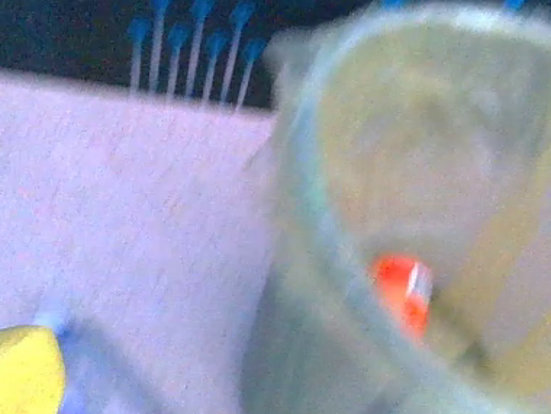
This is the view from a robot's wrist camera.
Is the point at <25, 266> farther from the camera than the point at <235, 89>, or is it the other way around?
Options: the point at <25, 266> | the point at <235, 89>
the point at <235, 89>
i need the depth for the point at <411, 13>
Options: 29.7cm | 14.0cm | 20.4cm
29.7cm
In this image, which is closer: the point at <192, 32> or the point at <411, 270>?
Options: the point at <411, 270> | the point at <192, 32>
the point at <411, 270>
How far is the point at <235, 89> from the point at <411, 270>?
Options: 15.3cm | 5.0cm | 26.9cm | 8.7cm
26.9cm
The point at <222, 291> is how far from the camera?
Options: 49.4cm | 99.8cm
49.4cm
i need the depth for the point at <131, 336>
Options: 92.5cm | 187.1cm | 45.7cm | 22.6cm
45.7cm
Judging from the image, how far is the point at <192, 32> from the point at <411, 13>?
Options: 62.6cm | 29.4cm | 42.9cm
29.4cm
